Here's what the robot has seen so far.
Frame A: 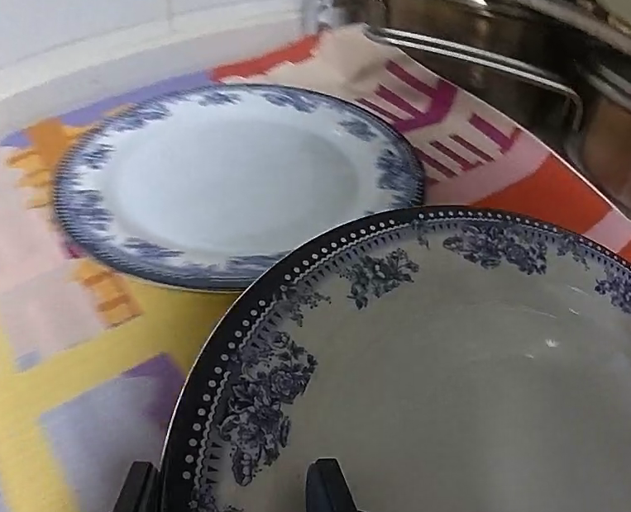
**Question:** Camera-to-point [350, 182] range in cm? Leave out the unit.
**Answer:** 29.5

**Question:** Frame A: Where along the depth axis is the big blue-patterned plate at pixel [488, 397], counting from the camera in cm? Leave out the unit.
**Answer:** 15.4

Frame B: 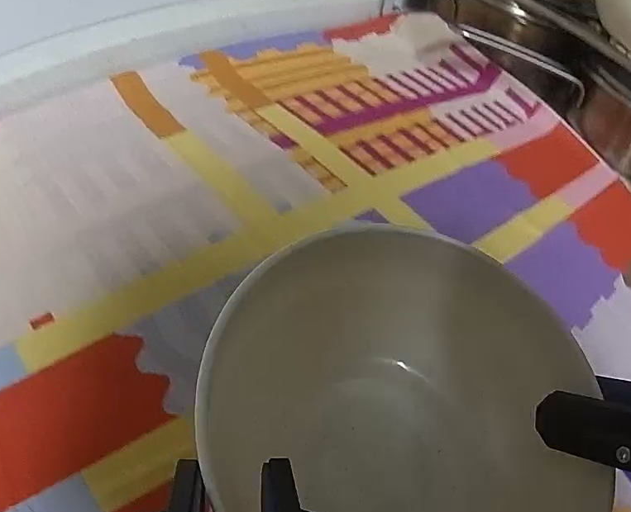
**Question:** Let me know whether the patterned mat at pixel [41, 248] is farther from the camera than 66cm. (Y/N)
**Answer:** N

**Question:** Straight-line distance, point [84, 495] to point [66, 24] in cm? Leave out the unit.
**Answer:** 35.7

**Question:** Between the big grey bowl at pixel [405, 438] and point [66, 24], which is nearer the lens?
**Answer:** big grey bowl at pixel [405, 438]

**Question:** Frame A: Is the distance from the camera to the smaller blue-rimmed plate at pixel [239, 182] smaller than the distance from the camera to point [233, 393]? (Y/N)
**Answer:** N

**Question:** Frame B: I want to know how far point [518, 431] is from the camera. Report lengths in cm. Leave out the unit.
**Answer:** 15.7

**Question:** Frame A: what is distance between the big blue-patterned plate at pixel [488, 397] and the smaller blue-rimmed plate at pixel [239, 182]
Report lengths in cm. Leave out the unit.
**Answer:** 19.1

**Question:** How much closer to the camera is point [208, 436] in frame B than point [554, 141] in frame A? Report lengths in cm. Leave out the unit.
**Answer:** 26.7

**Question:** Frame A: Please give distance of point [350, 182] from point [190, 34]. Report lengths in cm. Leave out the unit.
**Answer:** 20.7

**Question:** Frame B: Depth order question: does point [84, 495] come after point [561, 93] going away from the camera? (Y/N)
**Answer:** N

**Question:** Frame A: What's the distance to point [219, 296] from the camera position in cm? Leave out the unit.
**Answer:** 22.6

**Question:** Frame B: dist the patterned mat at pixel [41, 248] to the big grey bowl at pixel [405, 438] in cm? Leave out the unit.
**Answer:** 23.4

